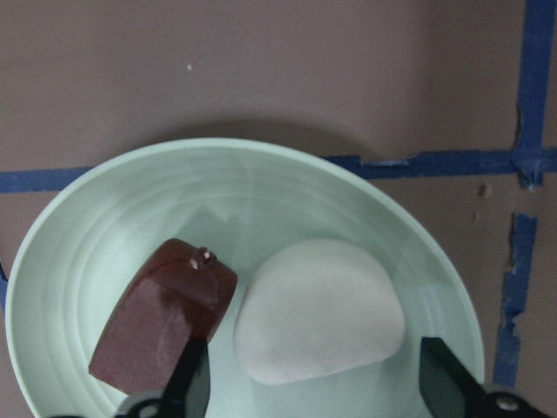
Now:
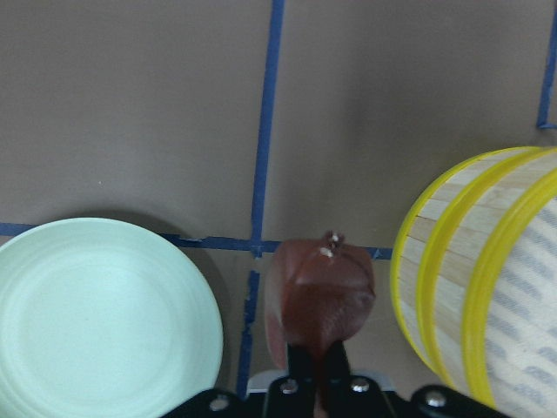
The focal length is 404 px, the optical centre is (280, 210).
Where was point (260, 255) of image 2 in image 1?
[540, 180]
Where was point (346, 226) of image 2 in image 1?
out of view
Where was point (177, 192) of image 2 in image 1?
[348, 63]
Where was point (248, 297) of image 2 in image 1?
[511, 267]
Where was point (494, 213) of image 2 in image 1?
out of view
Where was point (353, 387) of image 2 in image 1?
on the gripper
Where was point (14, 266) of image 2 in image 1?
[76, 244]
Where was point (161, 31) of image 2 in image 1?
out of view
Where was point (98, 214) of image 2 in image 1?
[200, 133]
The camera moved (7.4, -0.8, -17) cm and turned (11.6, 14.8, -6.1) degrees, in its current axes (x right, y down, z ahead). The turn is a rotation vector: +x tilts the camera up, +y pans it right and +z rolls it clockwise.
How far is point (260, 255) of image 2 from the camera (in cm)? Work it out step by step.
Match in image 1: (540, 180)
Lens distortion: small
Corrected for the turn = (540, 180) rotated by (-11.6, -14.8, 6.1) degrees = (410, 281)
Disparity in x = 410 - 260 = 150 px
Pixels from centre = 410 - 280 = 130 px
Depth = (focal length × move right - pixels from centre × move ahead) / disparity = (404 × 7.4 - 130 × (-17)) / 150 = (2989.6 - (-2210)) / 150 = 5199.6 / 150 = 34.7 cm
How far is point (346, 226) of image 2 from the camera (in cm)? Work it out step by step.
Match in image 1: out of view, so can't triangulate
Depth ≈ 35.1 cm
